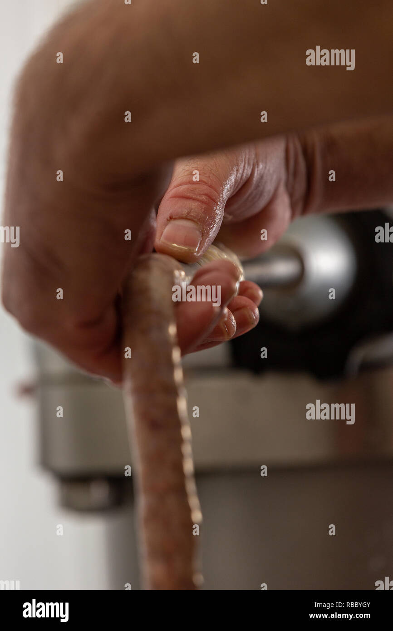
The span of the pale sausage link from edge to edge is 2.8 centimetres.
